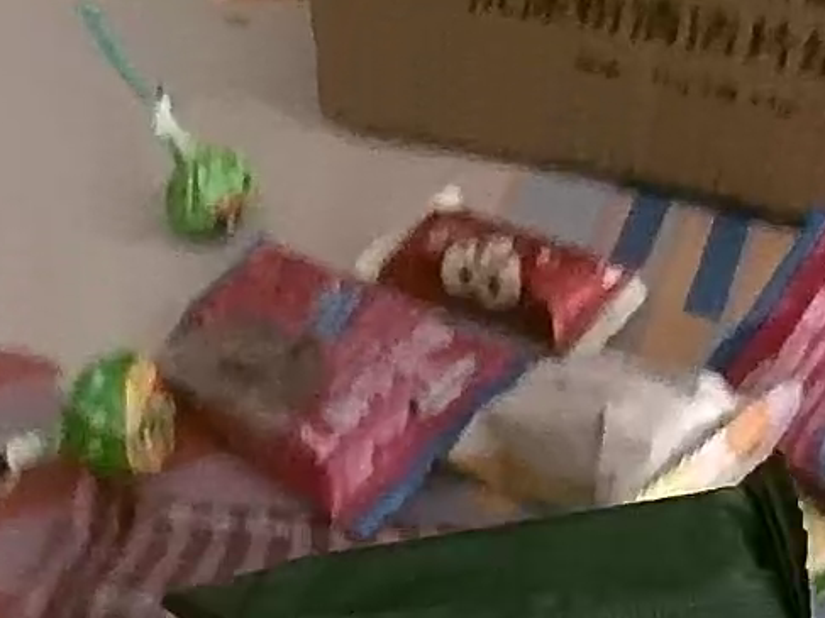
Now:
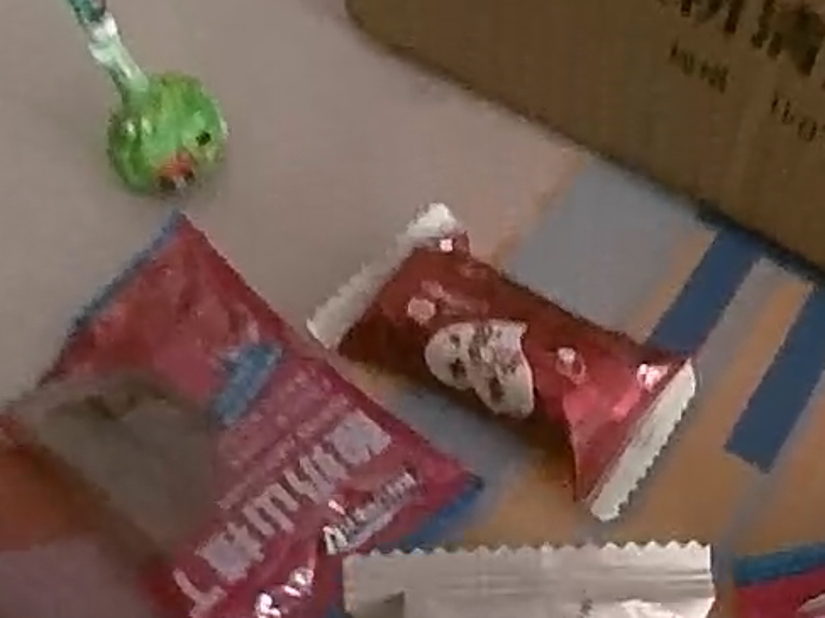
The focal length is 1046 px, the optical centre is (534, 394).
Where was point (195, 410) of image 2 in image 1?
[300, 339]
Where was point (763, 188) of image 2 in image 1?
[662, 143]
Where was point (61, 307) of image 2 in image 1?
[160, 317]
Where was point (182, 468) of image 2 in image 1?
[293, 379]
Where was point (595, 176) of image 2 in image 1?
[536, 180]
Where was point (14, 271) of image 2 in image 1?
[105, 307]
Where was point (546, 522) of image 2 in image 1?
hidden
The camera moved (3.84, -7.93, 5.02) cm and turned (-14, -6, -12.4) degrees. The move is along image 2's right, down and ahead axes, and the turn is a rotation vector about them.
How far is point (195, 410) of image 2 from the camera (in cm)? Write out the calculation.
Match in image 1: (300, 339)
Lens distortion: too large to triangulate
Depth ≈ 16.9 cm
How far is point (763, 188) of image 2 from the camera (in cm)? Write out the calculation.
Match in image 1: (662, 143)
Lens distortion: small
Corrected for the turn = (662, 143) rotated by (14, 6, 12.4) degrees = (879, -106)
Disparity in y = -106 − 188 = -294 px
Pixels from centre = -106 − 394 = -500 px
Depth = (focal length × move down − pixels from centre × move ahead) / disparity = (1046 × (-7.93) − (-500) × 5.02) / (-294) = (-8294.78 − (-2510)) / (-294) = -5784.78 / (-294) = 19.7 cm
